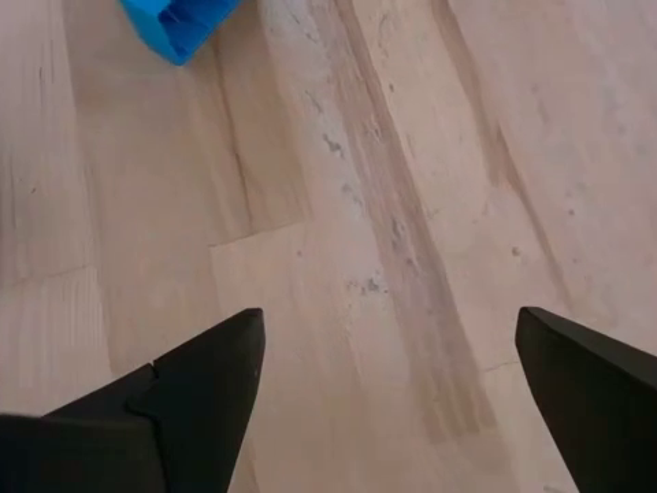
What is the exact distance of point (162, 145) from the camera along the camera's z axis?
0.676 feet

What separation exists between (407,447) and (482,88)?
0.164m

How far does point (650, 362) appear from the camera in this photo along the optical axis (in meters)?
0.072

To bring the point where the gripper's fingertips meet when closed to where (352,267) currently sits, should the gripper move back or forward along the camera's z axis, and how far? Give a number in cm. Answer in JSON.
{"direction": "forward", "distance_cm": 7.9}

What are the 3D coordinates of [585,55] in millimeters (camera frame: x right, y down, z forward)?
(127, -95, 213)

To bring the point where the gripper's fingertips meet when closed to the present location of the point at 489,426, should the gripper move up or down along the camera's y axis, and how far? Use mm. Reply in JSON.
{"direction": "down", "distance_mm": 51}

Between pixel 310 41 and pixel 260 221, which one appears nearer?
pixel 260 221

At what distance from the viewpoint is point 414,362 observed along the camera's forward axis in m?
0.176

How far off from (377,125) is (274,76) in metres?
0.056

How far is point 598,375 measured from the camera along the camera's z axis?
2.91 inches

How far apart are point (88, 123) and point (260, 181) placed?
87 mm

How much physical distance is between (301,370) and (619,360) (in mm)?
124

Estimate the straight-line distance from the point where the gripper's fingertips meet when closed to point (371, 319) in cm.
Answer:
7.4

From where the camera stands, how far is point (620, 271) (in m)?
0.184

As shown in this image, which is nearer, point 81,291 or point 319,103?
point 81,291

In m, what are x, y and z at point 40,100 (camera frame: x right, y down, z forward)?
(-0.136, -0.069, 0.214)

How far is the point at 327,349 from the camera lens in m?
0.178

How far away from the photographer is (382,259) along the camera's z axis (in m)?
0.188

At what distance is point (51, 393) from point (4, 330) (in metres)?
0.034

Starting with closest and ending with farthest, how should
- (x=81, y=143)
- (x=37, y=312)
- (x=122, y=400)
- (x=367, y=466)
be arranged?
1. (x=122, y=400)
2. (x=367, y=466)
3. (x=37, y=312)
4. (x=81, y=143)

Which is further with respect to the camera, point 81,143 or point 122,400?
point 81,143

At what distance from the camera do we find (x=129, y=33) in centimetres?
22.3

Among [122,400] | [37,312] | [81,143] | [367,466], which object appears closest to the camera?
[122,400]

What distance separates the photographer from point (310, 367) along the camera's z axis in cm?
17.7

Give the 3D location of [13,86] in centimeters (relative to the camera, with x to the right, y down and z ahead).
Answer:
(-15.1, -7.6, 21.7)

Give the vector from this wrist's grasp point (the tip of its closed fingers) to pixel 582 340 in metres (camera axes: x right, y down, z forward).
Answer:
(0.033, -0.001, -0.027)

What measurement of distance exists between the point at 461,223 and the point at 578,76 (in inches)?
3.90
